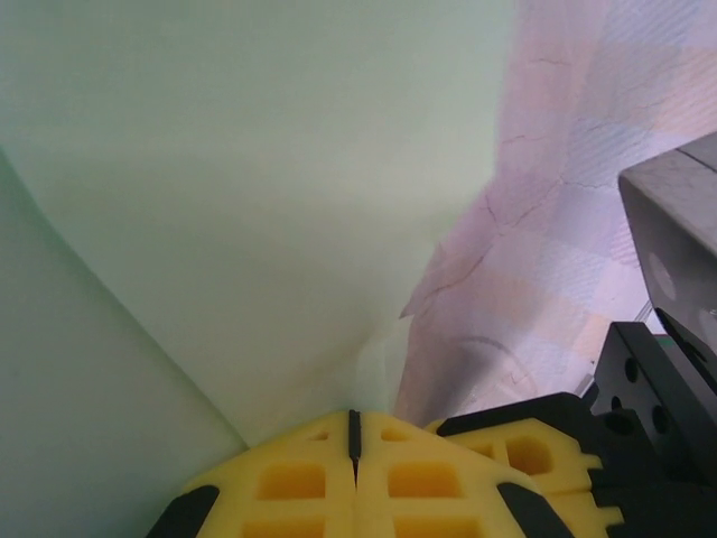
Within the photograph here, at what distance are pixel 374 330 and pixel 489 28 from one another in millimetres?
60

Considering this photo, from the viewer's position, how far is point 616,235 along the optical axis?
23.0 centimetres

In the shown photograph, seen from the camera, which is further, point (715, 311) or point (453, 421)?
point (453, 421)

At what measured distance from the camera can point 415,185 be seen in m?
0.081

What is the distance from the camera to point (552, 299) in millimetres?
186

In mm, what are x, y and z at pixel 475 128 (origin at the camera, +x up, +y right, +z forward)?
(29, 25, 88)

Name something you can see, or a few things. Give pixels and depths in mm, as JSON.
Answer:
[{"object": "thin pale green paper sheet", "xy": [248, 191], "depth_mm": 55}]

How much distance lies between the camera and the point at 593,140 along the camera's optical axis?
0.144 meters

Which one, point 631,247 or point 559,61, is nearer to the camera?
point 559,61

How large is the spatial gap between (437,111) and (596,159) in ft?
0.349

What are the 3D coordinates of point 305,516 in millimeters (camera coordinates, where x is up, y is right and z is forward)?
(-31, -6, 56)

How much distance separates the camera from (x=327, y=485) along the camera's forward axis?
0.062 metres

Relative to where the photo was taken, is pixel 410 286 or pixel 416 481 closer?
pixel 416 481

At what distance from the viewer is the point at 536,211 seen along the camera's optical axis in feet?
0.429

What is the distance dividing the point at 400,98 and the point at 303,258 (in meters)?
0.029

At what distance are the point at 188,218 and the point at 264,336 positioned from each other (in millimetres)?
24

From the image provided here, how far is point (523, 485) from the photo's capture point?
0.061 m

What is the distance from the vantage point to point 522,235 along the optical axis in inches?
5.12
